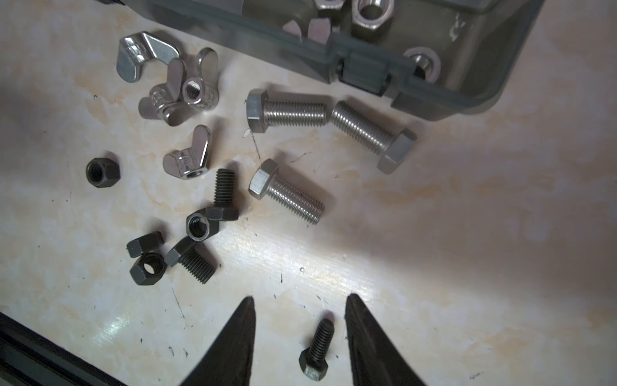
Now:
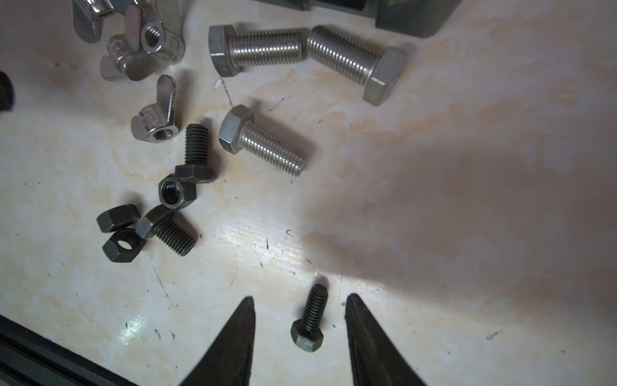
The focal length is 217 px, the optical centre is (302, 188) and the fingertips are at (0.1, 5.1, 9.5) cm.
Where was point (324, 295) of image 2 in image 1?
[331, 330]
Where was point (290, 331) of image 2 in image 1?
[299, 359]
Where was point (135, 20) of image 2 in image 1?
[178, 73]
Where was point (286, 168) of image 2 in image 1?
[305, 216]
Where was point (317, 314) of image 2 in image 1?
[324, 347]
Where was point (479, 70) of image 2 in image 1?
[475, 151]
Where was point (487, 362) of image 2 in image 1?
out of view
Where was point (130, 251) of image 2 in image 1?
[154, 275]
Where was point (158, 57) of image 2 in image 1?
[196, 107]
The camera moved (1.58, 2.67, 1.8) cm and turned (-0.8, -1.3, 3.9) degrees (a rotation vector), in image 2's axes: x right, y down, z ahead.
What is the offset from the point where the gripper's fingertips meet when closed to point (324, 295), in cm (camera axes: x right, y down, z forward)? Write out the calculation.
Match in image 1: (331, 330)
Lens distortion: small, but non-square pixels can throw off triangulation
Depth by eye ≈ 13.3 cm
Right of the camera ≈ 1.4 cm
Down from the camera ≈ 6.2 cm
Offset = (right, down, depth) − fingertips = (1.4, 6.2, 13.3) − (0.1, 5.1, 9.5) = (1.3, 1.1, 3.8) cm
Between the fingers? no
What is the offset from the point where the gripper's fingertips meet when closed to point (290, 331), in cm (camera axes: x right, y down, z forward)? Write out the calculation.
Match in image 1: (299, 359)
Lens distortion: small
Without the rotation = (299, 359) rotated by (0.8, 1.3, -3.9) degrees = (315, 354)
Disparity in x = 315 − 290 = 25 px
Pixels from centre = 315 − 302 = 13 px
Depth = (focal length × move right − pixels from centre × move ahead) / disparity = (217 × 1.58 − 13 × 1.8) / 25 = (342.86 − 23.4) / 25 = 319.46 / 25 = 12.8 cm
Right of the camera ≈ -0.7 cm
Down from the camera ≈ 7.9 cm
Offset = (right, down, depth) − fingertips = (-0.7, 7.9, 12.8) − (0.1, 5.1, 9.5) = (-0.8, 2.8, 3.3) cm
Between the fingers? no
